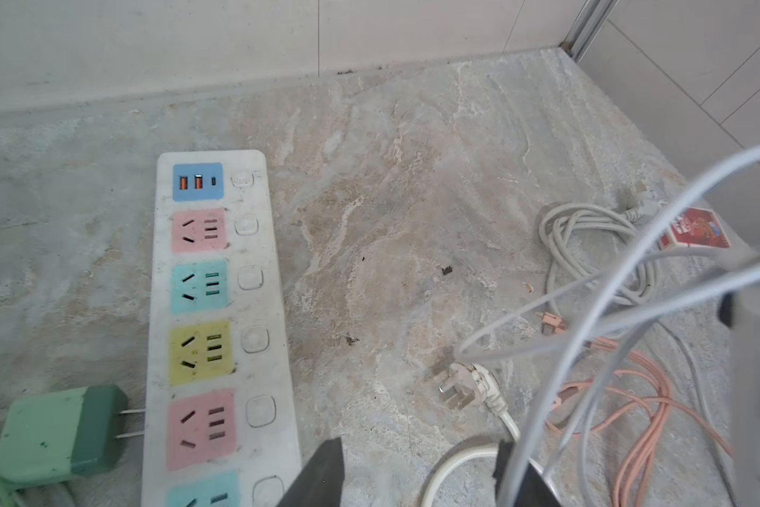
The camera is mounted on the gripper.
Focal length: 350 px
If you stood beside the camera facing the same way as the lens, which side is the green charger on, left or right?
Left
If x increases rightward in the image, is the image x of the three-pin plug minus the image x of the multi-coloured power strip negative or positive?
Positive
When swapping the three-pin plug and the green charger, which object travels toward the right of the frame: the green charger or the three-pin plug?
The green charger
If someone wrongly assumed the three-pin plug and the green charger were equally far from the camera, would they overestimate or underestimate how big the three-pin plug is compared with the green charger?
Underestimate
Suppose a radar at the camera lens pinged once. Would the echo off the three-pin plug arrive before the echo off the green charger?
No
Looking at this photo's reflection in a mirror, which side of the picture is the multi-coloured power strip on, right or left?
Right
